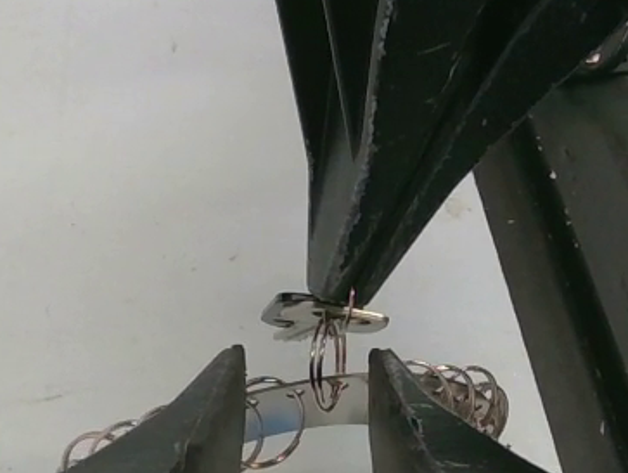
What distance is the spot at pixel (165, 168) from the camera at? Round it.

39 centimeters

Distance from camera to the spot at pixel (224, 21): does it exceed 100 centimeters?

no

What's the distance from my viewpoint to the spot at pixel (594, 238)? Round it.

35 centimeters

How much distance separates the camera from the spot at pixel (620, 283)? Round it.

34 centimeters

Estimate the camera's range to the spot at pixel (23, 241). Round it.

36 centimeters

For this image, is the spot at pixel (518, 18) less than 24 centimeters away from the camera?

yes

